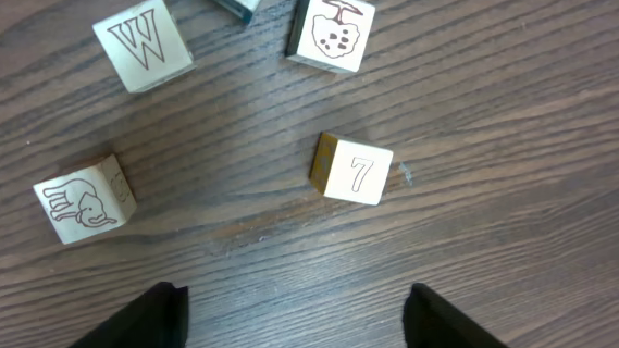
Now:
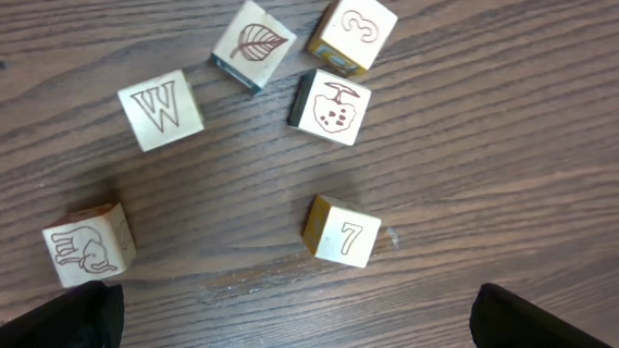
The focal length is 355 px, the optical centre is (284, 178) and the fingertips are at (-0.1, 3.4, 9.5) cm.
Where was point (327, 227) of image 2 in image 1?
[335, 162]
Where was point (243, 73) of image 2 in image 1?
out of view
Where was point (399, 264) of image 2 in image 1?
[414, 202]
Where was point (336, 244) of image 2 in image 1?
[346, 180]
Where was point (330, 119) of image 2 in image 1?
[331, 42]
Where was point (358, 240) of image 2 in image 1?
[369, 176]
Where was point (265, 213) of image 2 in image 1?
[269, 156]
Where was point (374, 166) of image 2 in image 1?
[383, 98]
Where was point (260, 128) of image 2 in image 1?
[255, 64]
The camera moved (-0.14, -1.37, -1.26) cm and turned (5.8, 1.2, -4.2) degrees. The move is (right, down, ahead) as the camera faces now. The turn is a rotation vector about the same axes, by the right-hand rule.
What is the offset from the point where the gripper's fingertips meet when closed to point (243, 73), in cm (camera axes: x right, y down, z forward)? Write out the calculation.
In image 1: out of view, so can't triangulate
Depth by eye ≈ 16.6 cm
Right of the camera = (x − centre x) × depth ÷ focal length = (243 − 284) × 16.6 ÷ 355 = -1.9 cm
Down from the camera = (y − centre y) × depth ÷ focal length = (73 − 178) × 16.6 ÷ 355 = -4.9 cm
From the fingertips = (right, down, depth) − fingertips = (-1.9, -4.9, 16.6) − (-0.1, 3.4, 9.5) = (-1.8, -8.3, 7.1) cm
If I closed now, would that point be between the fingertips? no
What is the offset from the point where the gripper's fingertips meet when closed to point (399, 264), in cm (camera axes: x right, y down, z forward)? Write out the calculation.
In image 1: (414, 202)
Lens distortion: small
Without the rotation = (414, 202) rotated by (-5.8, -1.2, 4.2) degrees = (404, 247)
Parallax in y = 247 − 264 = -17 px
Pixels from centre = 247 − 178 = 69 px
Depth = (focal length × move down − pixels from centre × move ahead) ÷ parallax = (355 × (-1.37) − 69 × (-1.26)) ÷ (-17) = (-486.35 − (-86.94)) ÷ (-17) = -399.41 ÷ (-17) = 23.5 cm
Right of the camera = (x − centre x) × depth ÷ focal length = (399 − 284) × 23.5 ÷ 355 = 7.6 cm
Down from the camera = (y − centre y) × depth ÷ focal length = (264 − 178) × 23.5 ÷ 355 = 5.7 cm
From the fingertips = (right, down, depth) − fingertips = (7.6, 5.7, 23.5) − (-0.1, 3.4, 9.5) = (7.7, 2.3, 14.0) cm
If I closed now, would that point be between the fingertips? no
